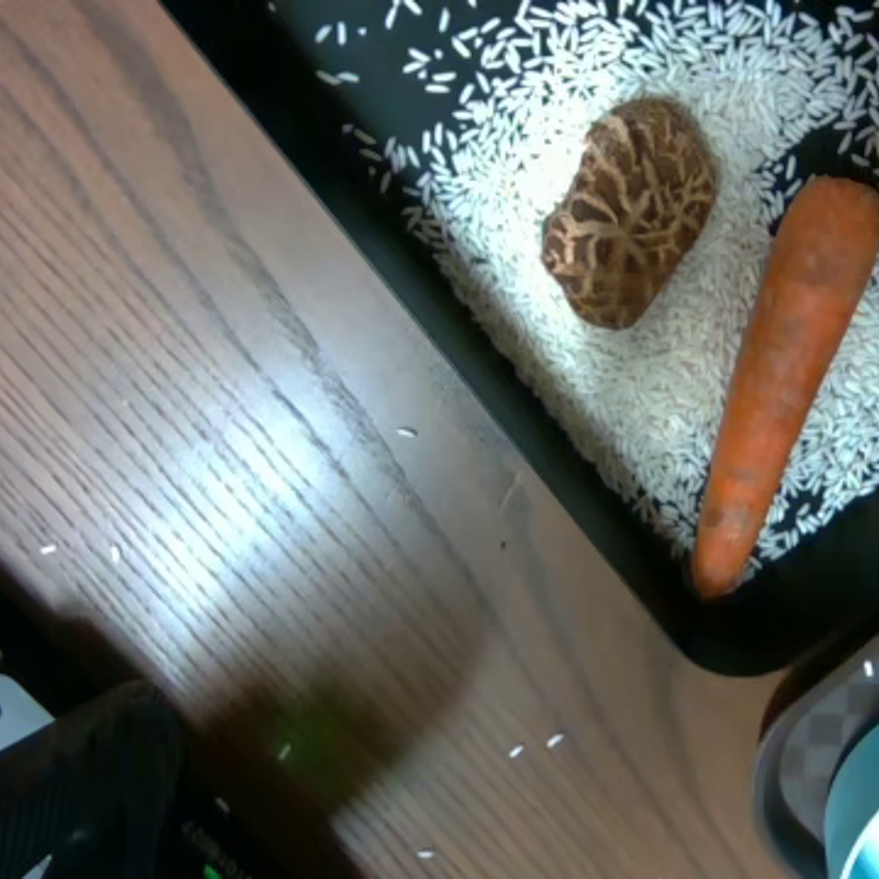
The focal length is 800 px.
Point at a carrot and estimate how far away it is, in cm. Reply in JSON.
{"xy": [828, 233], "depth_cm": 22.1}
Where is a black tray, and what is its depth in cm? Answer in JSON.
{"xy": [828, 594], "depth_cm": 26.1}
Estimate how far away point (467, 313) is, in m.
0.252
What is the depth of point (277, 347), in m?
0.254
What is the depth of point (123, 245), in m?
0.246
